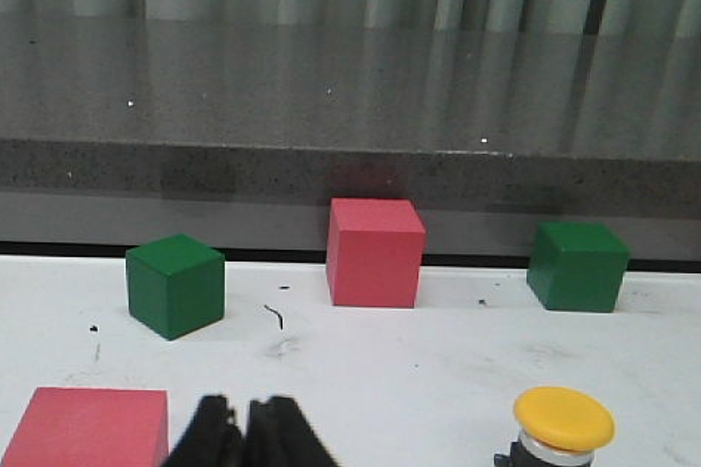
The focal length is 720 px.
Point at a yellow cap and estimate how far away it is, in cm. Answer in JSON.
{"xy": [561, 418], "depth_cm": 29.2}
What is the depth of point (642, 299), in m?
0.544
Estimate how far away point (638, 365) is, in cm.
46.5
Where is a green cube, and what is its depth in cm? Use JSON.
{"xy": [173, 272], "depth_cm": 45.7}
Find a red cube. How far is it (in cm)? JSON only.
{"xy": [377, 234], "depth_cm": 49.6}
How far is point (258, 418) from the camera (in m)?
0.110
